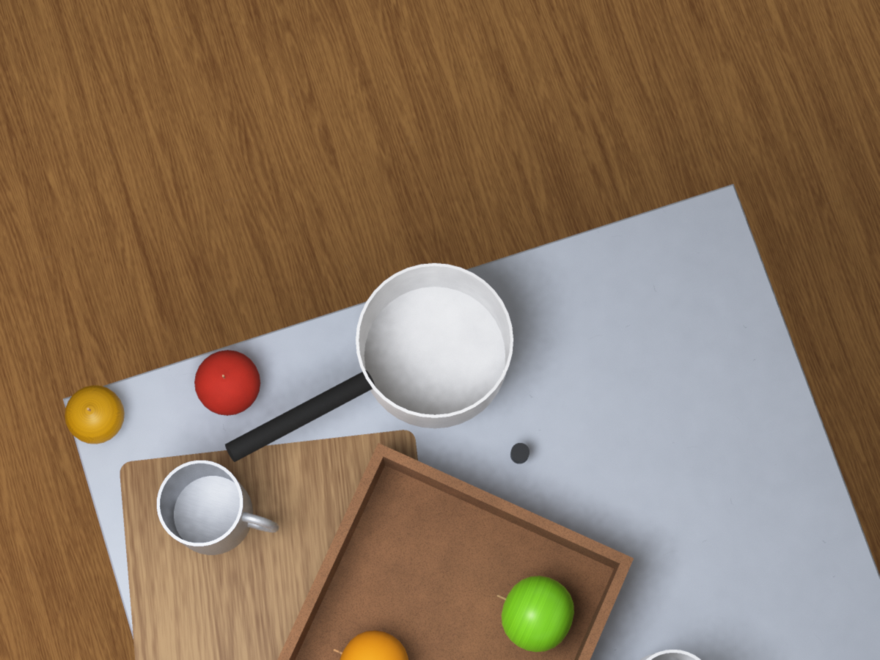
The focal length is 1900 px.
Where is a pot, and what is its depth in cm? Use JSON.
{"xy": [416, 354], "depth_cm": 214.0}
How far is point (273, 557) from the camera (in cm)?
209.8
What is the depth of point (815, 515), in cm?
210.8
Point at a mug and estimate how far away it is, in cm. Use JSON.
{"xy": [207, 508], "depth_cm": 210.5}
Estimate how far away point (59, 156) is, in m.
2.987
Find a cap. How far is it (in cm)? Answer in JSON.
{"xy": [519, 453], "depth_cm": 209.9}
